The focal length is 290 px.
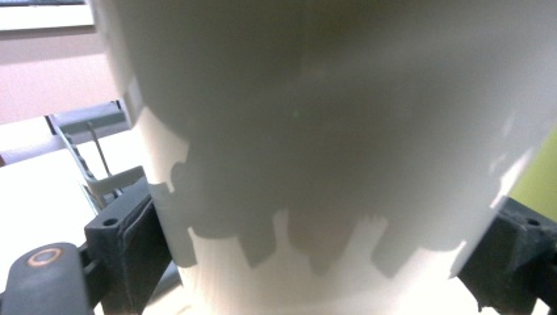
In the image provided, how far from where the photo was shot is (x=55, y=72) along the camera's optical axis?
1.290 metres

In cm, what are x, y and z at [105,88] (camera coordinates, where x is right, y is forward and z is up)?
(-89.6, 146.7, 35.9)

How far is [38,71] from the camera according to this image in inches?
48.88

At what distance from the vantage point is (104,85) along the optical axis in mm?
1458

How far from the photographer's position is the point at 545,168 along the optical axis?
1.097 feet

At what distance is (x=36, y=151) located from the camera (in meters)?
1.678

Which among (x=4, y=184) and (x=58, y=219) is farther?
(x=4, y=184)

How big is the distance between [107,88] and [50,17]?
0.366 metres

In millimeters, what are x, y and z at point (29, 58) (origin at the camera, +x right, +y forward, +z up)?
(-1057, 1202, 423)

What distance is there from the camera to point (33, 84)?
4.104ft

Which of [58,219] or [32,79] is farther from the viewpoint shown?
[32,79]

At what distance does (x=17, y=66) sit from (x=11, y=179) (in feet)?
4.091

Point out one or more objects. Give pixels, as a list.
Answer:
- tumbler [329,131]

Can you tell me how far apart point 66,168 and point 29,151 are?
5.949ft

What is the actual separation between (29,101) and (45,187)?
1.324 m

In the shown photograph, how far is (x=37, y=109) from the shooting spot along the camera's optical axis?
4.268 ft

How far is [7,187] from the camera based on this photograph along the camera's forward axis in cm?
30.5
